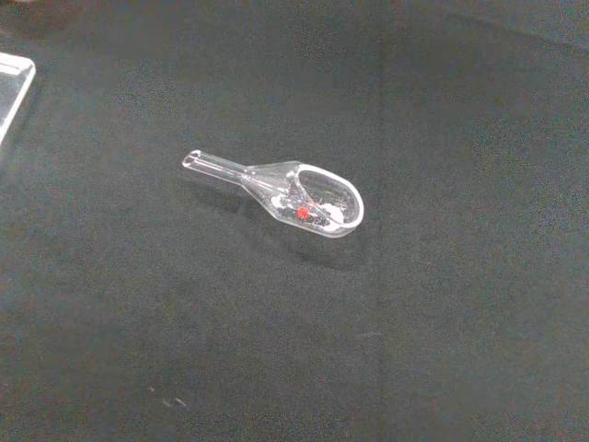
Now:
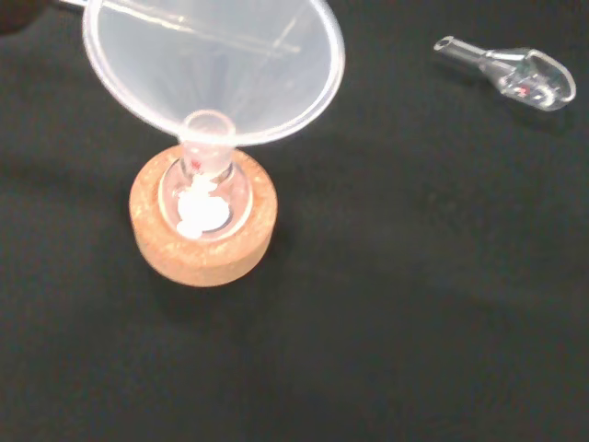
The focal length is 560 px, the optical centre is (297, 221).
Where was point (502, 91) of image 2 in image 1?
[276, 215]
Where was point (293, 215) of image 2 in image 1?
out of view
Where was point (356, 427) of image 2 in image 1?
out of view
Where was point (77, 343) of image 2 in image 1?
out of view
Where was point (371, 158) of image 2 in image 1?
[66, 334]
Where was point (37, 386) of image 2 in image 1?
out of view
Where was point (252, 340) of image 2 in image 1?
out of view
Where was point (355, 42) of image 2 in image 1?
[76, 162]
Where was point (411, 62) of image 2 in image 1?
[154, 184]
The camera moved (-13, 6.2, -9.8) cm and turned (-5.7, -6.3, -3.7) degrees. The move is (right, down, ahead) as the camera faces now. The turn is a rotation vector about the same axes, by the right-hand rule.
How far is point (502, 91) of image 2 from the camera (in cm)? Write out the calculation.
Same point in image 1: (276, 215)
Lens distortion: small
Without the rotation = (276, 215) rotated by (5.7, 6.3, 3.7) degrees = (340, 160)
Parallax in x = 340 - 502 = -162 px
Pixels from centre = 340 - 297 = 43 px
Depth = (focal length · move right - pixels from centre · move ahead) / parallax = (560 · (-13) - 43 · (-9.8)) / (-162) = (-7280 - (-421.4)) / (-162) = -6858.6 / (-162) = 42.3 cm
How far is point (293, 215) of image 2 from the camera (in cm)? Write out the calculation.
Same point in image 1: out of view, so can't triangulate
Estimated depth ≈ 34.5 cm
